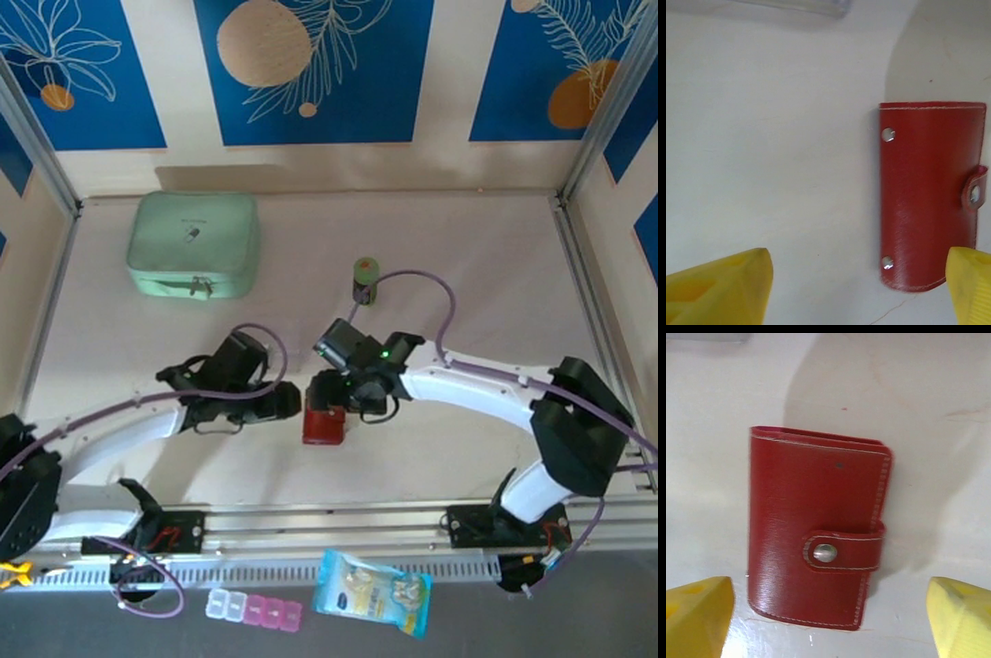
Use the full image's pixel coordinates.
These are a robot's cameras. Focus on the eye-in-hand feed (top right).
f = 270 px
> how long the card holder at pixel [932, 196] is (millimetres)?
roughly 104 millimetres
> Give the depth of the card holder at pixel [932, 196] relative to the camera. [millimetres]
roughly 140 millimetres
